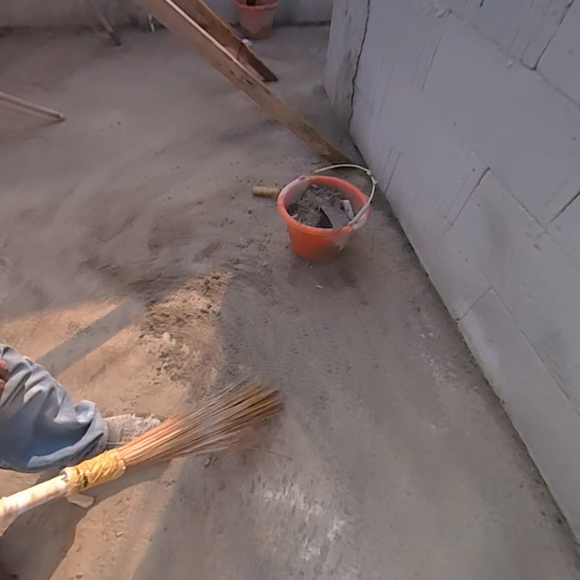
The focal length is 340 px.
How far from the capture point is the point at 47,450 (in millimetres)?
641

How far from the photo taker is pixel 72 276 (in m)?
1.132

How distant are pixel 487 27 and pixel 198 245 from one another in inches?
39.01

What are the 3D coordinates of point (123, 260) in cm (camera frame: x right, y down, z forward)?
(-56.6, -10.2, 115.3)

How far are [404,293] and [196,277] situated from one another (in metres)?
0.689

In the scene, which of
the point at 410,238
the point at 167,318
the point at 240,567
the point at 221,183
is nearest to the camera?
the point at 240,567

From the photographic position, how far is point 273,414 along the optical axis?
854 mm

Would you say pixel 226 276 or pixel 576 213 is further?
pixel 226 276

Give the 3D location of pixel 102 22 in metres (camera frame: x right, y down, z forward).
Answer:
(-1.155, -1.652, 2.089)

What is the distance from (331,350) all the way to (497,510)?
530 millimetres

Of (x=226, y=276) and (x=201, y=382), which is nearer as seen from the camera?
(x=201, y=382)

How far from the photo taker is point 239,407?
2.514 ft

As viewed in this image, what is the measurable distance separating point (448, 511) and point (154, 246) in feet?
3.785

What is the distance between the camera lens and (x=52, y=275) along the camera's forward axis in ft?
3.702

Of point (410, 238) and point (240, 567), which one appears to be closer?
point (240, 567)

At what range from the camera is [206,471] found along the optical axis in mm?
807

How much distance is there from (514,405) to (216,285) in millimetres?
892

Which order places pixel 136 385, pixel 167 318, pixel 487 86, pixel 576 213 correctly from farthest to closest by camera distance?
pixel 167 318 > pixel 136 385 > pixel 487 86 > pixel 576 213

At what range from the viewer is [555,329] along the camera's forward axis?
2.346 ft

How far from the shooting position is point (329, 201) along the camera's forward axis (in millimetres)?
1102

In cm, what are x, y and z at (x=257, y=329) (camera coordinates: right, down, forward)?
(-10.1, 11.9, 103.3)

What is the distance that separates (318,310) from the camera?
3.527 ft

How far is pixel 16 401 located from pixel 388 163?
3.884 feet
